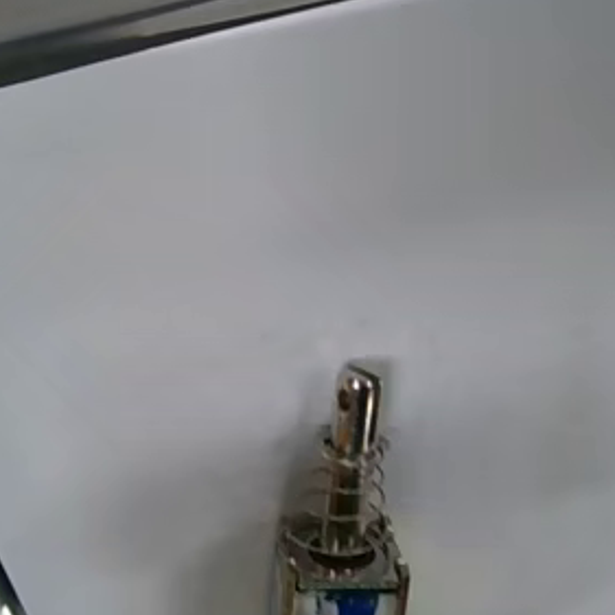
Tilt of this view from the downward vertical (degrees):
25 deg
